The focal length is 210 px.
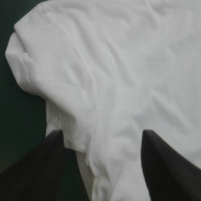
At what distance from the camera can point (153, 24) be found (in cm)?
30.2

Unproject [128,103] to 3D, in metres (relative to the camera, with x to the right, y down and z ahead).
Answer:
(0.037, 0.004, 0.272)

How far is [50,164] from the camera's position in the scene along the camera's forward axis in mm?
94

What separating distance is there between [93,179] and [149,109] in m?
0.111

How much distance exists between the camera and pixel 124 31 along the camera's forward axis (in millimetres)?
295

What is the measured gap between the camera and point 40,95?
26.1cm

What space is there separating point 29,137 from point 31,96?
0.051 metres

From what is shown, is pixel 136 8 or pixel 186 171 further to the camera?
pixel 136 8

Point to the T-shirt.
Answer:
(146, 75)

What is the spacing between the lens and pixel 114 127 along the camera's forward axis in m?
0.260

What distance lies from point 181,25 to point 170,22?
1.6 centimetres

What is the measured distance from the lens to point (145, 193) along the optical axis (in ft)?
0.823

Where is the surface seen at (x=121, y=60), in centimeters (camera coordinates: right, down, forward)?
(2.9, -5.5, 28.4)

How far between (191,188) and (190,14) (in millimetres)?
312

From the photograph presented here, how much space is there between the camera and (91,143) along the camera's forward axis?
238 mm

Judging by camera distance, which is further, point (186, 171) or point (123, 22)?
point (123, 22)

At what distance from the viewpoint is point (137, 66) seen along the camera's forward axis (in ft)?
0.937
